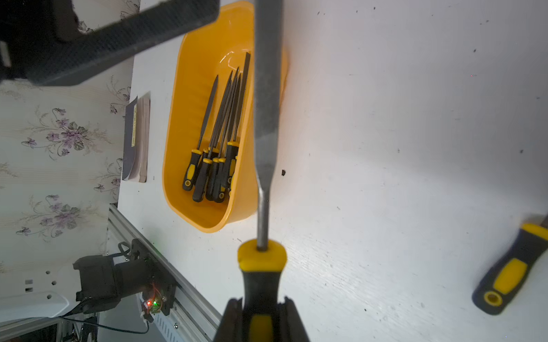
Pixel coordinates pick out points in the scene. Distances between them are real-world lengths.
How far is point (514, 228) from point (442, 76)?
0.369 ft

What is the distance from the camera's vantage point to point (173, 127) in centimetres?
32.8

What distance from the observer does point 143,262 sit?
44.0 centimetres

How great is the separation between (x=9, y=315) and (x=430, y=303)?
51.0cm

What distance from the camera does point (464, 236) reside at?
0.182 meters

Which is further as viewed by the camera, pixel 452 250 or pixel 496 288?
pixel 452 250

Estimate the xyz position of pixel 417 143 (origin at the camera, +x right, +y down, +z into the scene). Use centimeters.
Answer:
(11.6, -2.1, 20.2)

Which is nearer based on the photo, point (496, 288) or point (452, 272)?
point (496, 288)

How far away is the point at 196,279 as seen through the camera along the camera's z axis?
0.373m

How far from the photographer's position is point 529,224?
160 millimetres

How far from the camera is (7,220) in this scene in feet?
1.592

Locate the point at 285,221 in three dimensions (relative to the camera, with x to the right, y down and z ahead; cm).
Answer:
(1.3, 5.6, 27.4)

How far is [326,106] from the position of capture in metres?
0.252

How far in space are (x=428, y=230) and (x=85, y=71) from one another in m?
0.237

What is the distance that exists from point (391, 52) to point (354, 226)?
0.491 ft

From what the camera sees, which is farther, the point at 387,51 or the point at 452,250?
the point at 387,51

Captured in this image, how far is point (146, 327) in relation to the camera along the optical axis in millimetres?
467

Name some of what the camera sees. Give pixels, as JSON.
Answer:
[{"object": "file", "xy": [266, 118]}]
